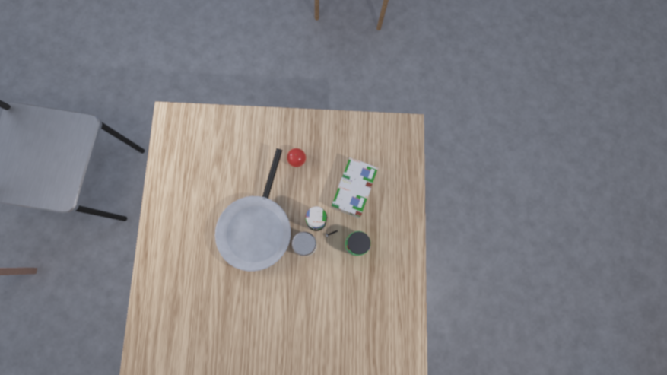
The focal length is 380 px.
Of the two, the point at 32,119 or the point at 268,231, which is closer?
the point at 268,231

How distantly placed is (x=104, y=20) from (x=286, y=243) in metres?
1.956

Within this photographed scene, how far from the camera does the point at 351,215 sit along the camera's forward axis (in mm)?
1289

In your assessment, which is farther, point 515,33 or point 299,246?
point 515,33

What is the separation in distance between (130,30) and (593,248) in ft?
9.606

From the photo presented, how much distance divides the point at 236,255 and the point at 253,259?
0.058 metres

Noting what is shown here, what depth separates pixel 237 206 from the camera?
1.261 metres

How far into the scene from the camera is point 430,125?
2.216 meters

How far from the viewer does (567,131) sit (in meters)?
2.243

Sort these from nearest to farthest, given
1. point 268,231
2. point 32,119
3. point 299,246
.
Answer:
point 299,246
point 268,231
point 32,119

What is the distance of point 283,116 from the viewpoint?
135.2cm

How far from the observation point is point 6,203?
1.592 m

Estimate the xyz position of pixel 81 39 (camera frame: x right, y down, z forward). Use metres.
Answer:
(-1.464, -0.861, 2.234)

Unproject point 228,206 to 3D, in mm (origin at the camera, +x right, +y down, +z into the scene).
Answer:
(-340, 62, 1240)

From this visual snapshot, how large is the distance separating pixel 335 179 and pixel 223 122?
0.439 meters

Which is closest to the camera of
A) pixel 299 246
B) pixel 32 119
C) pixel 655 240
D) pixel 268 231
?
pixel 299 246

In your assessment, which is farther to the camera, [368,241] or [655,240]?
[655,240]

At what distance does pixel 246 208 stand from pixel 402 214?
52.9 centimetres

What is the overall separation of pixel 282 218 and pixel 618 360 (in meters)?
2.001

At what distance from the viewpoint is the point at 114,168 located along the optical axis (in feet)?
6.881

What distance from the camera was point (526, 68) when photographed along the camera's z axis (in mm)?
2311

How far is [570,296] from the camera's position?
206.1cm

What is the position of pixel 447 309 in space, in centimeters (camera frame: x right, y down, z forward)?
(60.4, 64.6, 202.3)
